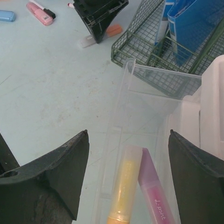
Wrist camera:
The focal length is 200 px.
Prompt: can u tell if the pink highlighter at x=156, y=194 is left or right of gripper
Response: Right.

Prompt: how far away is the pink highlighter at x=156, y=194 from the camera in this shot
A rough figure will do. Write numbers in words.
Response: Twenty-two centimetres.

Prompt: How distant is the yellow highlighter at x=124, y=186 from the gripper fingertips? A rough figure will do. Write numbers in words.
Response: Nine centimetres.

